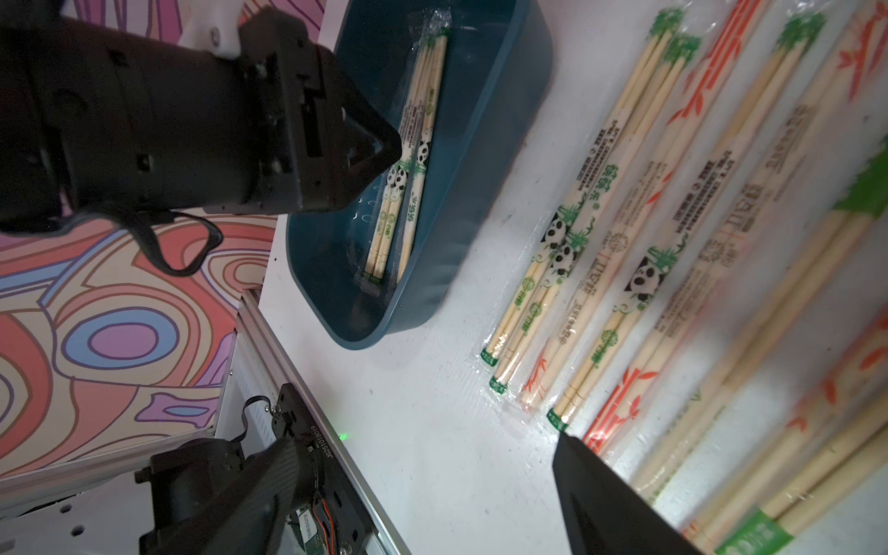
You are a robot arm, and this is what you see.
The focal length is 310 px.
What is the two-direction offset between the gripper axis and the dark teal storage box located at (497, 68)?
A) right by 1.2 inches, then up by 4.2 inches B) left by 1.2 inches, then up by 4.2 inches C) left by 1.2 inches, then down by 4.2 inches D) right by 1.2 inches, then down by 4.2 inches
A)
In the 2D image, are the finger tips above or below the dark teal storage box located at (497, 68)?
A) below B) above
A)
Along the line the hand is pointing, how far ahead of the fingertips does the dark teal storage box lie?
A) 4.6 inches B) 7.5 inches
A)
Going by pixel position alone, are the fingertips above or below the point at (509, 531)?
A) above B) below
A)
